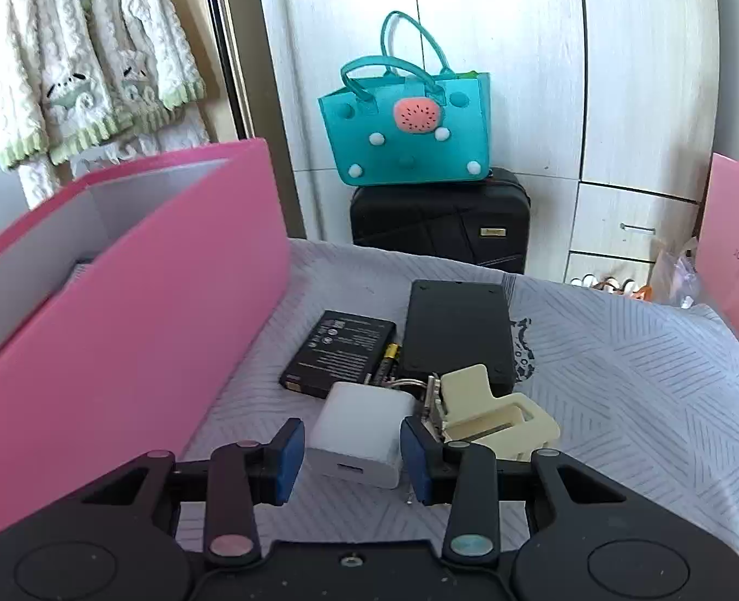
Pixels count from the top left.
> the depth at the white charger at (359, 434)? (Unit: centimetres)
About 17 centimetres.
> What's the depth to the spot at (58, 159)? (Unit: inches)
About 28 inches.
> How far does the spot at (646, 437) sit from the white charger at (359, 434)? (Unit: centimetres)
About 15 centimetres.
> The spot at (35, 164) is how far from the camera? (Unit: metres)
About 0.67 metres.
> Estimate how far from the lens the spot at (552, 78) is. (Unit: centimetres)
About 72 centimetres.
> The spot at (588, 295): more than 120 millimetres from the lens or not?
Yes.
